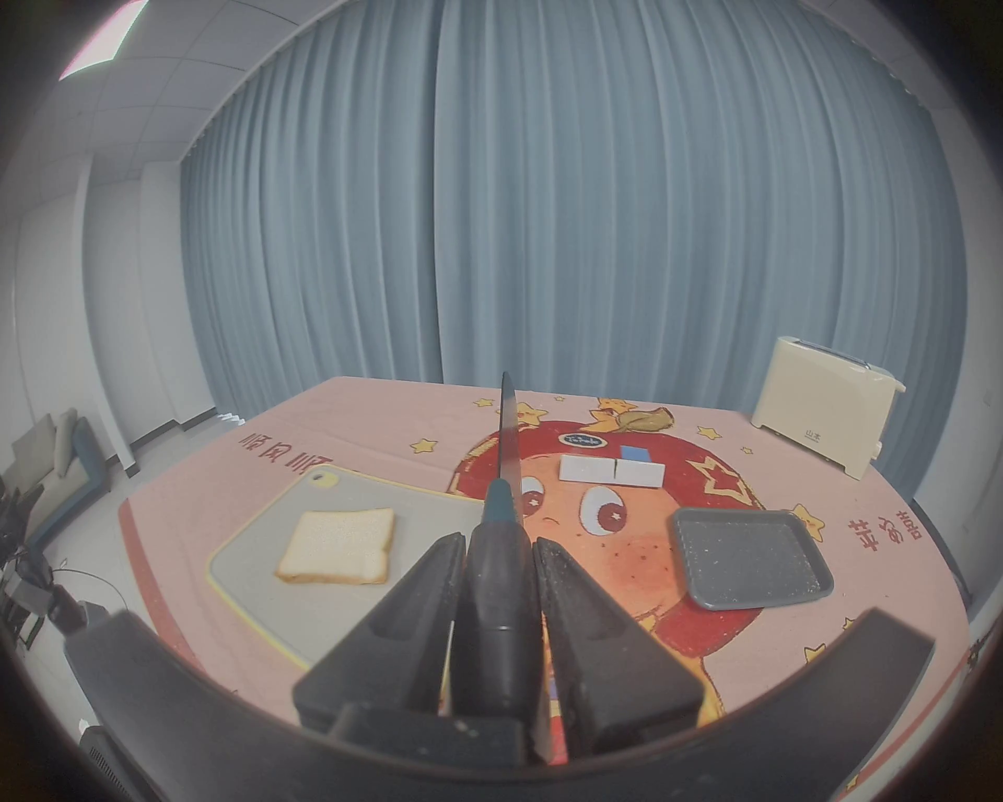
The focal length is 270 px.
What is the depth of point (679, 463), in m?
0.309
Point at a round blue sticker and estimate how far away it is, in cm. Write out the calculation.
Pixel: (583, 441)
Opposite edges: (558, 437), (607, 442)
Apparent size = √((607 − 558)² + (442 − 437)²) = 49 px
Actual size ≈ 7.1 cm
Depth = focal length × actual size / apparent size = 270 × 7.1 / 49 = 39.1 cm
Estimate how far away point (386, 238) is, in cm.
96.9
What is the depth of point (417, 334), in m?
1.072
